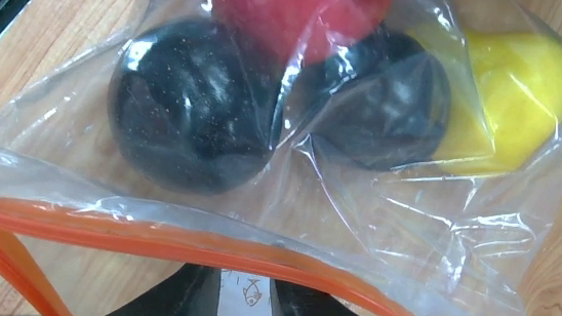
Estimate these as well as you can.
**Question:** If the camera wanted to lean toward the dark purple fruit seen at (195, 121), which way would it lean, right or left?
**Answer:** left

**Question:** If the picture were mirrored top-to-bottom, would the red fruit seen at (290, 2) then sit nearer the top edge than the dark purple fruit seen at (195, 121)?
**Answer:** no

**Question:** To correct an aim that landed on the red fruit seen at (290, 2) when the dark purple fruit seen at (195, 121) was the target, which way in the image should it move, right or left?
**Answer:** left

